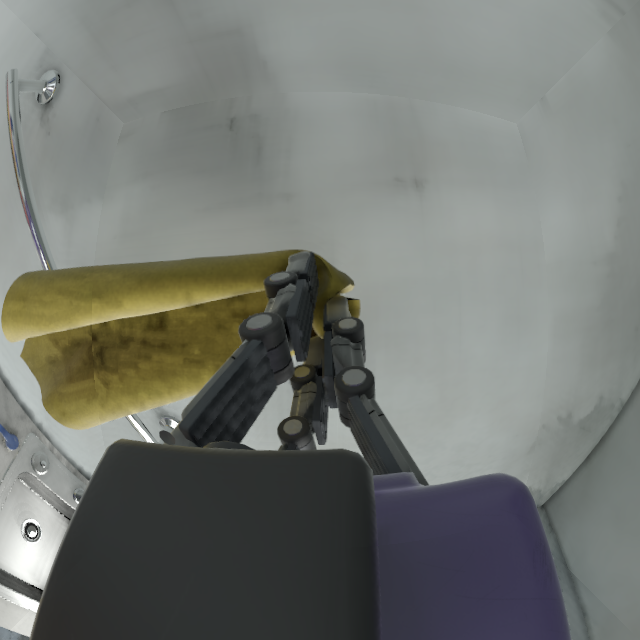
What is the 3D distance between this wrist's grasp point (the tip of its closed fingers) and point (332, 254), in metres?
0.173

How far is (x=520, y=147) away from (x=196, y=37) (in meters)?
0.374

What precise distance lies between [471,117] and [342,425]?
469 millimetres

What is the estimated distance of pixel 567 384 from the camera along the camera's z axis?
452mm

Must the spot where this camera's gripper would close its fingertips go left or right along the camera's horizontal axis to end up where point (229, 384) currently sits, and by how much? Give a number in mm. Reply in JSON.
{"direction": "left", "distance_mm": 25}

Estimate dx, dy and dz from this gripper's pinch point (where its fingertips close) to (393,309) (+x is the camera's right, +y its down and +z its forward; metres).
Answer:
(0.088, -0.017, 0.193)

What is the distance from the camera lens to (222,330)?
180 mm

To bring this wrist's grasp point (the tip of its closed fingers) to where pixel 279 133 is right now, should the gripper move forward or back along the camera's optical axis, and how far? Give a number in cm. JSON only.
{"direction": "forward", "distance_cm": 8.7}

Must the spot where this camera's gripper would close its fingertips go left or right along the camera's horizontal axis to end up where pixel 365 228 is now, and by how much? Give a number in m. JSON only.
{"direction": "right", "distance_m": 0.046}

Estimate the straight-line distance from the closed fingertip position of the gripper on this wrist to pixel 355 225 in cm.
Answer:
17.7

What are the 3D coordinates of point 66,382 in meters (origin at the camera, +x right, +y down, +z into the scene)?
(-0.202, 0.050, 0.166)

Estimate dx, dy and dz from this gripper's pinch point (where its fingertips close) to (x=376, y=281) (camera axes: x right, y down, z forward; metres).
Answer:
(0.063, -0.048, 0.173)

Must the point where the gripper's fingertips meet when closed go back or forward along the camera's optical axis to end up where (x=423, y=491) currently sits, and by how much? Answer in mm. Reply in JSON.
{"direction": "back", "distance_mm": 116}

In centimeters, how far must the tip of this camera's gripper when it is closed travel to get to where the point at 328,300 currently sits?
1.5

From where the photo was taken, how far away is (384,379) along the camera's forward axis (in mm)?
406

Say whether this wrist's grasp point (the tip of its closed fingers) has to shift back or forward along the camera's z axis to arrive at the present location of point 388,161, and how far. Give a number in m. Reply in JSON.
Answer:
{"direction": "forward", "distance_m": 0.104}

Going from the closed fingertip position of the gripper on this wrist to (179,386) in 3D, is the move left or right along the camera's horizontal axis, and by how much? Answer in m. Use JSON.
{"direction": "left", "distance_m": 0.094}

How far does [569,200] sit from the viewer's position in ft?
0.873

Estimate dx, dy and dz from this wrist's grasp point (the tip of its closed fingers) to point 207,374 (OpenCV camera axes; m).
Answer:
(-0.073, 0.030, 0.018)

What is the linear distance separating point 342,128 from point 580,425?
0.933 meters
